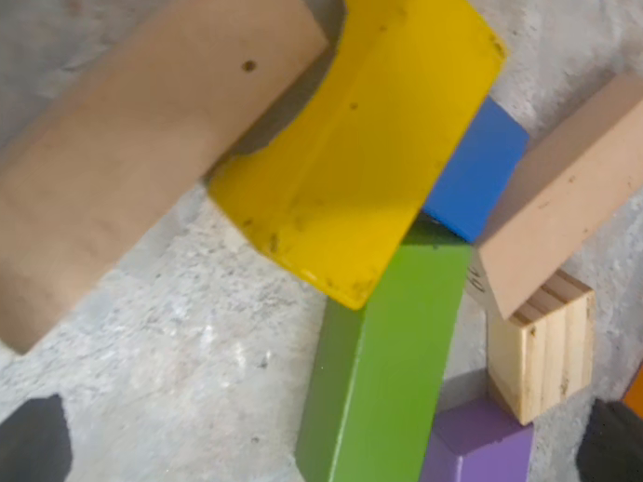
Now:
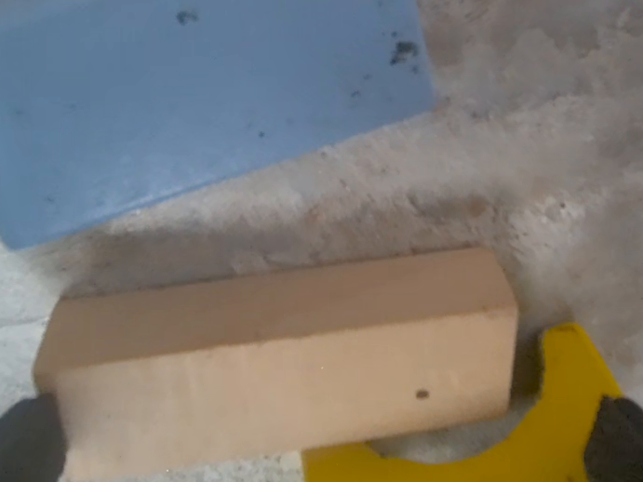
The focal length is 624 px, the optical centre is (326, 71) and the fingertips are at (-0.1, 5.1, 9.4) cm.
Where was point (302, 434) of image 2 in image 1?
[184, 165]
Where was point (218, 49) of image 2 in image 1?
out of view
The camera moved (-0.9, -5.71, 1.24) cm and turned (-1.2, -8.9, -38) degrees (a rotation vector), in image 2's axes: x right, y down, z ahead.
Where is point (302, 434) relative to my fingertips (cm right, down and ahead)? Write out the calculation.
Match in image 1: (184, 165)
Lens distortion: small
Without the rotation = (184, 165) rotated by (1.2, 8.9, 38) degrees = (254, 76)
Parallax in y = 76 − 434 = -358 px
Pixels from centre = 76 − 71 = 5 px
Depth = (focal length × move down − pixels from centre × move ahead) / parallax = (624 × (-5.71) − 5 × 1.24) / (-358) = (-3563.04 − 6.2) / (-358) = -3569.24 / (-358) = 10.0 cm
Right of the camera ≈ -0.4 cm
Down from the camera ≈ 5.4 cm
Offset = (right, down, depth) − fingertips = (-0.4, 5.4, 10.0) − (-0.1, 5.1, 9.4) = (-0.3, 0.3, 0.6) cm
Between the fingers? yes
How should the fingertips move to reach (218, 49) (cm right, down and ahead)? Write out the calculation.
Match in image 1: out of view, so can't triangulate
Depth ≈ 7.5 cm
Right of the camera = (x − centre x) × depth / focal length = (218 − 326) × 7.5 / 624 = -1.3 cm
Down from the camera = (y − centre y) × depth / focal length = (49 − 71) × 7.5 / 624 = -0.3 cm
Offset = (right, down, depth) − fingertips = (-1.3, -0.3, 7.5) − (-0.1, 5.1, 9.4) = (-1.2, -5.4, -1.9) cm
Between the fingers? no
